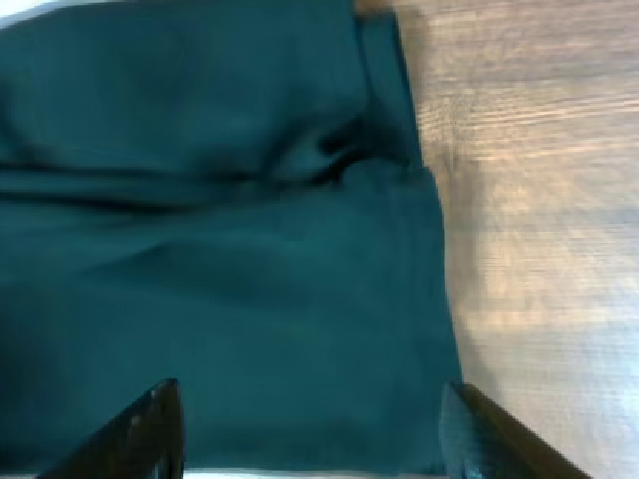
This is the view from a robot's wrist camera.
Do you need to move left to be aligned with the dark green corduroy garment @ [139, 208]? Write 1 for yes and 0 for no.
1
How deep is the dark green corduroy garment @ [139, 208] relative to the fingertips, in the gripper's pointing direction (millimetres)? Roughly is fine.
153 mm.
